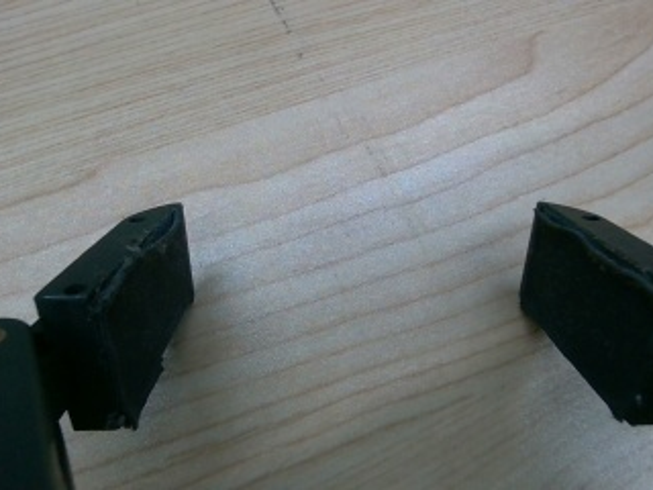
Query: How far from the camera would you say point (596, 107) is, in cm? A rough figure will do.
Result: I'd estimate 13 cm.
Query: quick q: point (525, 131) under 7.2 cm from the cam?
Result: No
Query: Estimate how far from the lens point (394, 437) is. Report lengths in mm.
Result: I'd say 90 mm.
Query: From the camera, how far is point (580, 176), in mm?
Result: About 117 mm.
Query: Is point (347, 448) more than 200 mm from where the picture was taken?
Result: No
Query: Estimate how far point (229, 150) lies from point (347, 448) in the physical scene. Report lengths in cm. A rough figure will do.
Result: Best guess: 8 cm.
